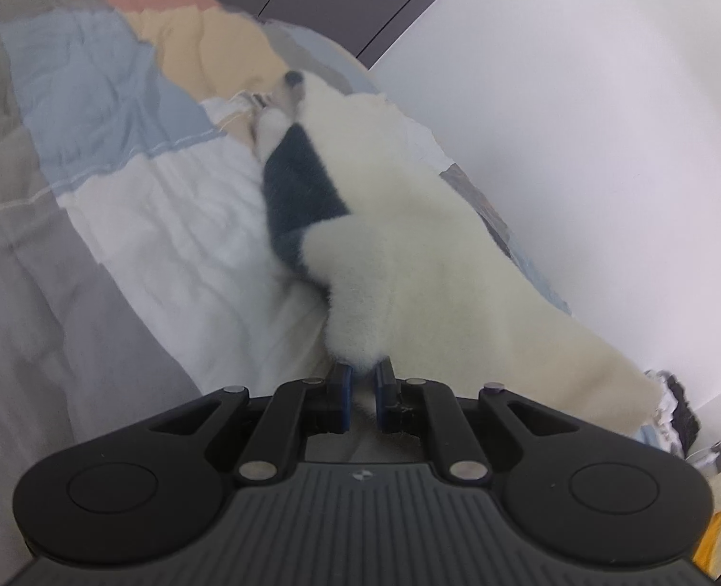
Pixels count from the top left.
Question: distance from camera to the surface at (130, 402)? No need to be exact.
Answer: 14cm, roughly.

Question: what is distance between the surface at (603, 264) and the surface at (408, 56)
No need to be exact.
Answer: Approximately 101cm.

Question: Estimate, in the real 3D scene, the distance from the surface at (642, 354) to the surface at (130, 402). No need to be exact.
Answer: Roughly 163cm in a straight line.

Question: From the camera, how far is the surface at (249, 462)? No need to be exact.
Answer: Close to 6cm.

